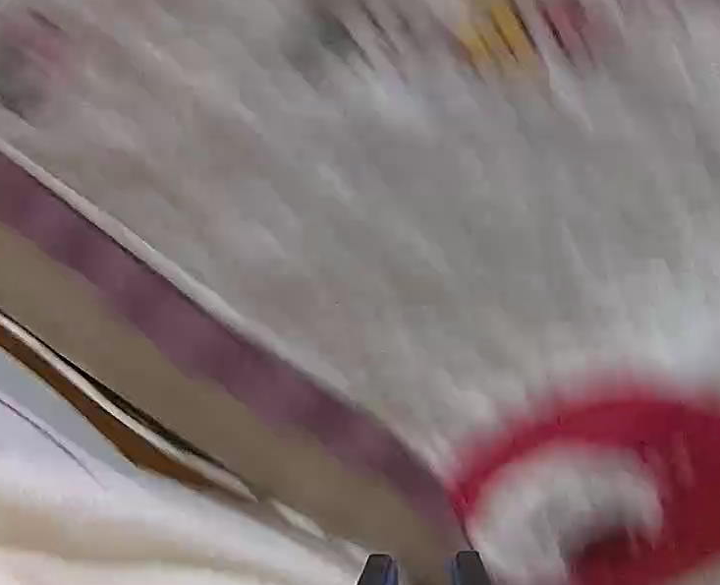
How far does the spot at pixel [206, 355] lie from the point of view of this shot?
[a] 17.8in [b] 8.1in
[a]
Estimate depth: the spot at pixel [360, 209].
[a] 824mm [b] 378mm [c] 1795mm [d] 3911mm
[b]
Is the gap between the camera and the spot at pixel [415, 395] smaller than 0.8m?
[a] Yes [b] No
[a]
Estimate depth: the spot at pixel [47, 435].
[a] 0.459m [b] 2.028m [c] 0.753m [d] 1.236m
[a]
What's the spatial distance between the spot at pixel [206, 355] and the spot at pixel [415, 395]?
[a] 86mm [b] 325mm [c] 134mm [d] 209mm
[c]
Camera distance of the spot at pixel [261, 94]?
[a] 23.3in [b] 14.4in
[b]
